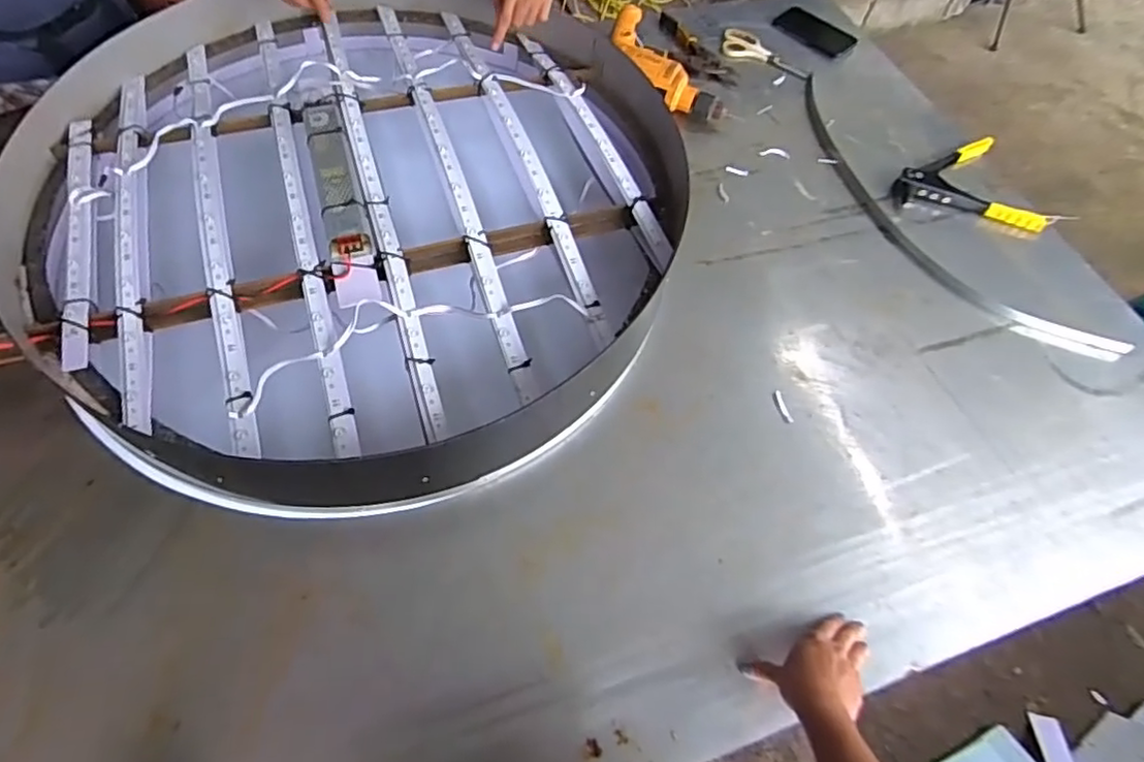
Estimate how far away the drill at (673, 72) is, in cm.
122.9
